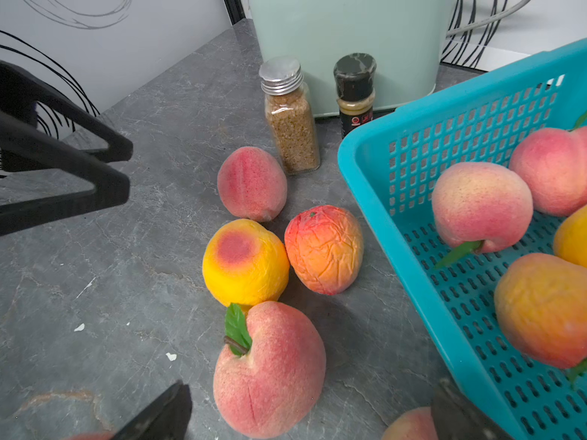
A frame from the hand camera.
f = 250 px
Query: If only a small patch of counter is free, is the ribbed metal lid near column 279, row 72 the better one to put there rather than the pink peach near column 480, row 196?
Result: yes
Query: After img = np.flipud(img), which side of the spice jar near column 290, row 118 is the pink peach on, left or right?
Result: right
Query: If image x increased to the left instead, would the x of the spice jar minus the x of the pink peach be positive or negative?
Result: positive
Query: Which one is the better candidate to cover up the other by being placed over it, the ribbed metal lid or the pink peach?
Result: the pink peach
